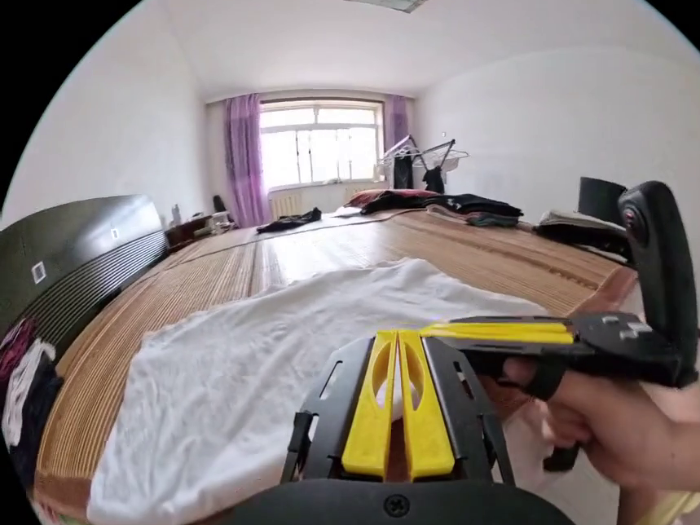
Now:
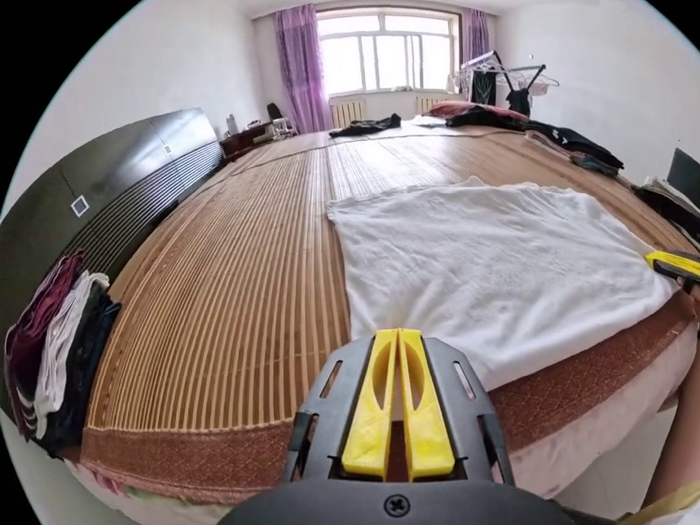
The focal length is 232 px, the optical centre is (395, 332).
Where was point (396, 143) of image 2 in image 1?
[314, 236]
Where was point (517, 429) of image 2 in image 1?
hidden
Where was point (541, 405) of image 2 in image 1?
hidden
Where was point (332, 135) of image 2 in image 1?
[258, 231]
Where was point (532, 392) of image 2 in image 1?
hidden
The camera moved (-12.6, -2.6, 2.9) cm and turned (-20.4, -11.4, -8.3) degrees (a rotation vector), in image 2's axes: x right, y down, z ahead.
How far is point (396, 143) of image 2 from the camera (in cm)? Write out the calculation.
In image 1: (314, 236)
Lens distortion: too large to triangulate
Depth: about 76.5 cm
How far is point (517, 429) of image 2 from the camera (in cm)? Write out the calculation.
In image 1: hidden, so can't triangulate
Depth: about 17.1 cm
